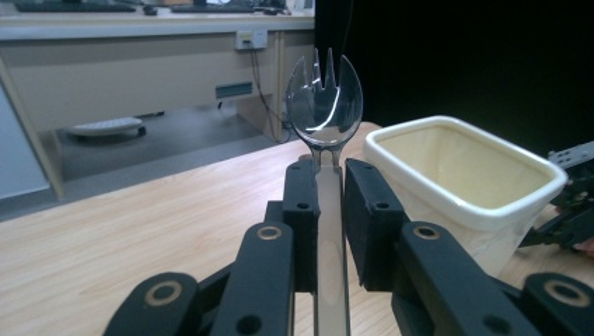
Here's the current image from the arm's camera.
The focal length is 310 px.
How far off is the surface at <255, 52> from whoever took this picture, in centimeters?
Around 163.2 centimeters.

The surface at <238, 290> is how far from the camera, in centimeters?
Around 5.0 centimeters.

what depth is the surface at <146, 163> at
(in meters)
Around 1.686 meters.

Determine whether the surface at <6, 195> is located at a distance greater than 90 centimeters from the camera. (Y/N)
Y.

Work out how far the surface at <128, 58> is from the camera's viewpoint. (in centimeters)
Around 131.3 centimeters.

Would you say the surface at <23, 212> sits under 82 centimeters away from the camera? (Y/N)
N.

